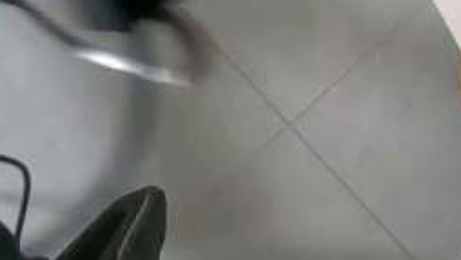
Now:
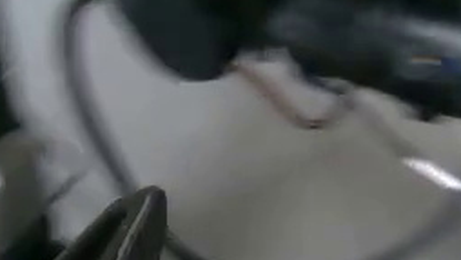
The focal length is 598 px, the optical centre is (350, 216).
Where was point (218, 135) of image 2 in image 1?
[208, 113]
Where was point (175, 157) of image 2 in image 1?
[166, 147]
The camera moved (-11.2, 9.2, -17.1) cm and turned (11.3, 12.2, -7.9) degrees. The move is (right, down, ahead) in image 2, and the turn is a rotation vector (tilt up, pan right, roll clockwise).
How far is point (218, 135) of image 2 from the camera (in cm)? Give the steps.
Same point in image 1: (208, 113)
Lens distortion: small
Without the rotation = (208, 113) rotated by (-11.3, -12.2, 7.9) degrees = (77, 200)
Disparity in x = 77 - 218 = -141 px
Pixels from centre = 77 - 350 = -273 px
Depth = (focal length · move right - pixels from centre · move ahead) / disparity = (598 · (-11.2) - (-273) · (-17.1)) / (-141) = (-6697.6 - 4668.3) / (-141) = -11365.9 / (-141) = 80.6 cm
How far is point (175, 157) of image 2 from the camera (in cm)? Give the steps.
Same point in image 1: (166, 147)
Lens distortion: small
Without the rotation = (166, 147) rotated by (-11.3, -12.2, 7.9) degrees = (21, 228)
Disparity in x = 21 - 175 = -154 px
Pixels from centre = 21 - 350 = -329 px
Depth = (focal length · move right - pixels from centre · move ahead) / disparity = (598 · (-11.2) - (-329) · (-17.1)) / (-154) = (-6697.6 - 5625.9) / (-154) = -12323.5 / (-154) = 80.0 cm
